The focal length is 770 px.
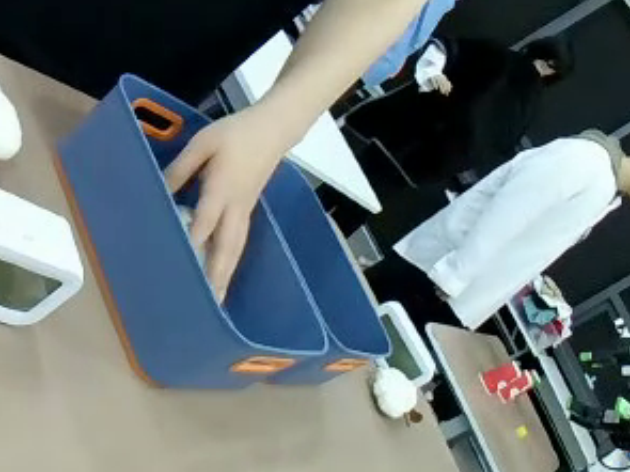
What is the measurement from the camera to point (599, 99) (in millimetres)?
4493

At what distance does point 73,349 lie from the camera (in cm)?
54.3

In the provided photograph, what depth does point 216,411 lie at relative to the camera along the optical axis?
26.50 inches

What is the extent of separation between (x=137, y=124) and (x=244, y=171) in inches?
3.98

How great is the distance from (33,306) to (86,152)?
0.201 m

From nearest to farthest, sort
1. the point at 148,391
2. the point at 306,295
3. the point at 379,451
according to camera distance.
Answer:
the point at 148,391 → the point at 306,295 → the point at 379,451

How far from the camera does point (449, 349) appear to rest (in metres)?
2.188

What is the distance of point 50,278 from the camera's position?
467mm

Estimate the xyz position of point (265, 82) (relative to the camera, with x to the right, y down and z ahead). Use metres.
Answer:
(-0.097, -0.318, 1.579)

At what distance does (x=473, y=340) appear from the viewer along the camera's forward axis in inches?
100.04

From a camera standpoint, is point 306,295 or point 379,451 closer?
point 306,295

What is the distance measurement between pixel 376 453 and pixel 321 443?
0.150m

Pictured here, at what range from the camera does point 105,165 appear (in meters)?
0.633

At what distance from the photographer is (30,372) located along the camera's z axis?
1.592 ft

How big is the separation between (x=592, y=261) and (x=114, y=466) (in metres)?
4.602

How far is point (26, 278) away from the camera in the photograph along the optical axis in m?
0.458

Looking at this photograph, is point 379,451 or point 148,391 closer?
point 148,391

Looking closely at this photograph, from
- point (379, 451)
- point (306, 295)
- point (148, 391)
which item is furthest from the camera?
point (379, 451)

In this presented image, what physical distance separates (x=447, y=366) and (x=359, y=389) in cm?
112.4

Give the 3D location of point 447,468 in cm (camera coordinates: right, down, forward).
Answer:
(21.6, 36.5, 118.6)

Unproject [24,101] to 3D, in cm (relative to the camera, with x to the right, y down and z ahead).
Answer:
(-26.3, -12.8, 67.1)

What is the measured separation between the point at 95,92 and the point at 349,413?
49.1cm
